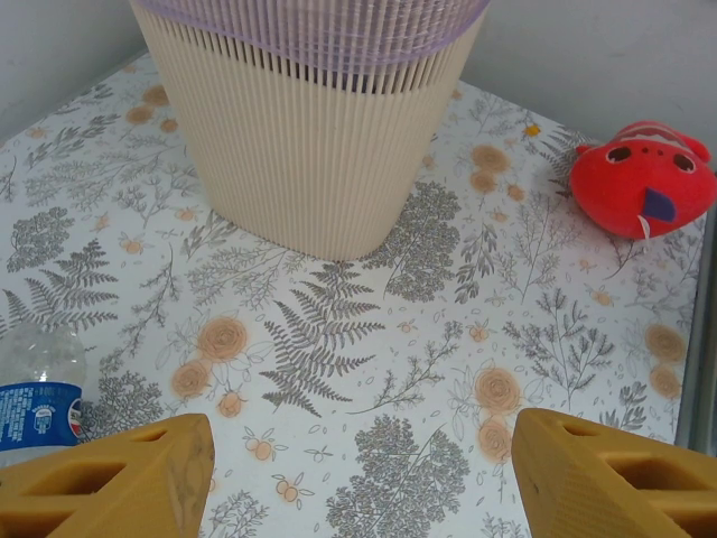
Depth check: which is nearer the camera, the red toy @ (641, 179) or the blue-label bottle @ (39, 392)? The blue-label bottle is in front.
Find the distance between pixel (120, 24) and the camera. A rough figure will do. The camera is 57 centimetres from pixel (120, 24).
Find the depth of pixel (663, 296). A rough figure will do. It's 44 centimetres away.
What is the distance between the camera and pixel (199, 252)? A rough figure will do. Close to 42 centimetres.
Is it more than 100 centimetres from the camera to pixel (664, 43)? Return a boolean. False
